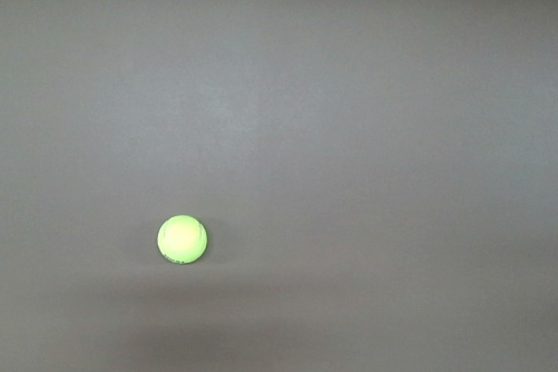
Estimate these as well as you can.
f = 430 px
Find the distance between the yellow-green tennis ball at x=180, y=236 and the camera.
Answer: 57.4 centimeters
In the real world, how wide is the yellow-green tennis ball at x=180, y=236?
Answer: 6.6 centimeters
